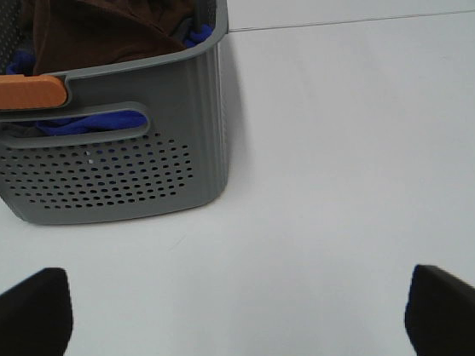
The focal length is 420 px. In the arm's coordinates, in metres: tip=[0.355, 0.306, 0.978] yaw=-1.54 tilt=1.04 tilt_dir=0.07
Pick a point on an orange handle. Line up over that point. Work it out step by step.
Orange handle: pixel (15, 90)
Going straight down, the gripper lands: below the picture
Offset right in the picture ≈ -0.159 m
Offset up in the picture ≈ 0.189 m
Picture right, in the arm's axes = (cos(yaw), sin(yaw)) = (cos(-1.54), sin(-1.54)) = (0.031, -1.000)
Picture up, in the arm's axes = (-sin(yaw), cos(yaw)) = (1.000, 0.031)
Move = offset right · picture right + offset up · picture up = -0.159 · (0.031, -1.000) + 0.189 · (1.000, 0.031) = (0.184, 0.165) m
Goal = tip + move = (0.355, 0.306) + (0.184, 0.165) = (0.539, 0.471) m
Length of the move = √(0.184² + 0.165²) = 0.247 m
Lined up already (within 0.02 m)? 0.247 ≥ 0.02, so no
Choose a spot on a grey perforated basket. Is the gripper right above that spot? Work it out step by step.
Grey perforated basket: pixel (114, 170)
Going straight down, the gripper lands: below the picture
Offset right in the picture ≈ -0.122 m
Offset up in the picture ≈ 0.202 m
Picture right, in the arm's axes = (cos(yaw), sin(yaw)) = (cos(-1.54), sin(-1.54)) = (0.031, -1.000)
Picture up, in the arm's axes = (-sin(yaw), cos(yaw)) = (1.000, 0.031)
Move = offset right · picture right + offset up · picture up = -0.122 · (0.031, -1.000) + 0.202 · (1.000, 0.031) = (0.198, 0.128) m
Goal = tip + move = (0.355, 0.306) + (0.198, 0.128) = (0.553, 0.434) m
Length of the move = √(0.198² + 0.128²) = 0.236 m
Lined up (within 0.02 m)? 0.236 ≥ 0.02, so no
